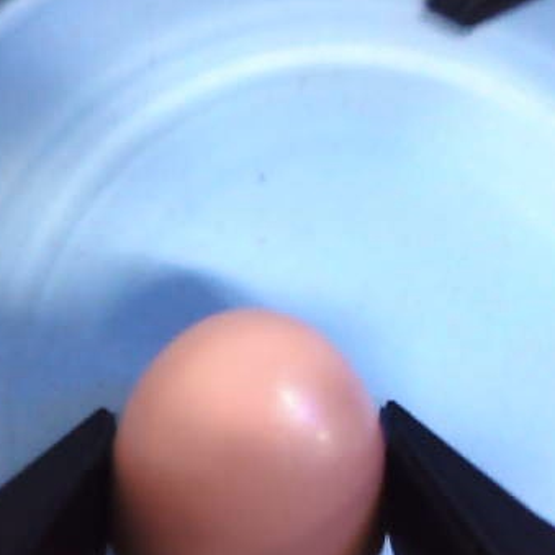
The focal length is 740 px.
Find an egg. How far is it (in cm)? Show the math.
Position in the image: (251, 487)
Endpoints: (113, 474), (383, 474)
Size in the image = 383 - 113 = 270 px
True size: about 3.9 cm
Depth = focal length * true size / size in the image = 740 * 3.9 / 270 = 10.7 cm
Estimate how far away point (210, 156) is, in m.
0.170
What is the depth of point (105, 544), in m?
0.113
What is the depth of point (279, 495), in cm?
10.1
